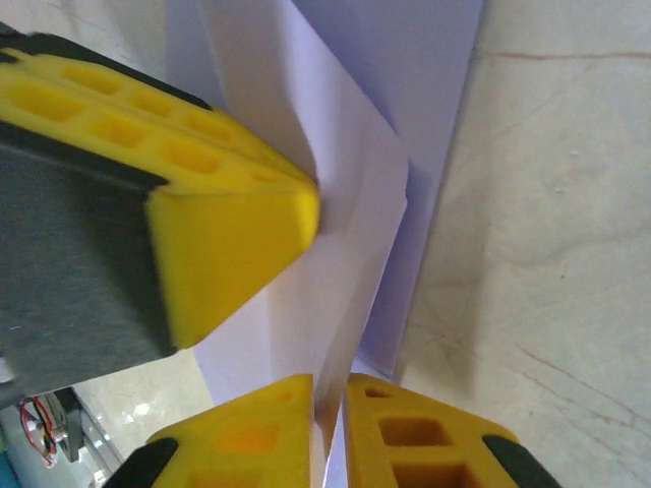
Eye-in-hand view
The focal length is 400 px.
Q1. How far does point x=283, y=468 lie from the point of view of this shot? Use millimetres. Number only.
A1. 57

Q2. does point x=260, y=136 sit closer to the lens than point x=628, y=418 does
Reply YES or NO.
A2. NO

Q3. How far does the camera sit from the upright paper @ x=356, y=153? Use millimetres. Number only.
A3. 82

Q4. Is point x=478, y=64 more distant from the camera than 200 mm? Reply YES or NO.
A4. NO

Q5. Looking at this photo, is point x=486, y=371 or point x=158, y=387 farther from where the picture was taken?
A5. point x=158, y=387

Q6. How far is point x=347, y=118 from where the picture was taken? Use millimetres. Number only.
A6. 82

